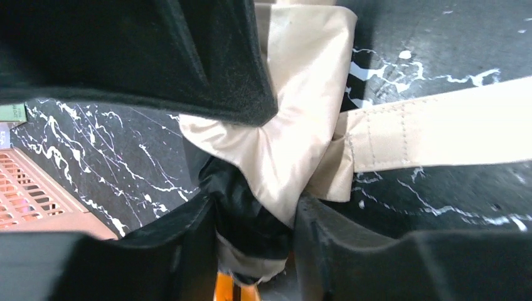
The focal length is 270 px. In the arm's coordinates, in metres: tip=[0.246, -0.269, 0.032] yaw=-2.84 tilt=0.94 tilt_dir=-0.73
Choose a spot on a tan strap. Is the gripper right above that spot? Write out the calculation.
Tan strap: pixel (439, 132)
Going straight down, the gripper lands at: (273, 179)
Offset right in the picture ≈ 0.082 m
Offset up in the picture ≈ 0.031 m
Picture right, in the arm's axes = (cos(yaw), sin(yaw)) = (cos(-2.84), sin(-2.84)) = (-0.955, -0.297)
Picture up, in the arm's axes = (-sin(yaw), cos(yaw)) = (0.297, -0.955)
Move = offset right × picture right + offset up × picture up = 0.082 × (-0.955, -0.297) + 0.031 × (0.297, -0.955) = (-0.069, -0.054) m
Goal = tip + move = (0.246, -0.269) + (-0.069, -0.054) = (0.177, -0.323) m
Distance to move = √((-0.069)² + (-0.054)²) = 0.088 m
Lined up (within 0.02 m)? 0.088 ≥ 0.02, so no
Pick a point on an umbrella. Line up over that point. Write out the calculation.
Umbrella: pixel (295, 144)
Going straight down, the gripper lands at: (273, 179)
Offset right in the picture ≈ 0.031 m
Offset up in the picture ≈ 0.025 m
Picture right, in the arm's axes = (cos(yaw), sin(yaw)) = (cos(-2.84), sin(-2.84)) = (-0.955, -0.297)
Picture up, in the arm's axes = (-sin(yaw), cos(yaw)) = (0.297, -0.955)
Move = offset right × picture right + offset up × picture up = 0.031 × (-0.955, -0.297) + 0.025 × (0.297, -0.955) = (-0.022, -0.033) m
Goal = tip + move = (0.246, -0.269) + (-0.022, -0.033) = (0.224, -0.302) m
Distance to move = √((-0.022)² + (-0.033)²) = 0.040 m
Lined up to begin with (within 0.02 m)? 0.040 ≥ 0.02, so no
